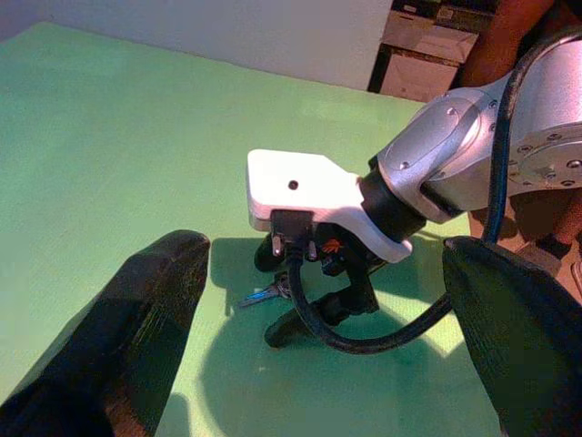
Measure how much further back the spot at pixel (195,356) is relative to the spot at pixel (543,76). I need it in centimeters. Leave out the unit.
7.8
Checking: how far is the spot at pixel (310,50) from the spot at pixel (195,356)? I need it in centimeters. Leave out the unit.
39.4
In this photo, does the spot at pixel (310,50) lie less than 80 centimeters from the point the shot was taken from? Reply YES or NO.
YES.
70 centimeters: is the spot at pixel (348,154) farther than that from the camera? Reply YES or NO.
NO.
Of the two, the spot at pixel (165,259) and the spot at pixel (545,128), which one is farther back?
spot at pixel (545,128)
So how far away from us is the spot at pixel (18,297) in this picture? I need it in centimeters. Leave out the unit.
24.9
Measure how far the spot at pixel (545,128) and the spot at pixel (348,154) are from each other. I need it in centimeters. Leave out the unit.
25.4
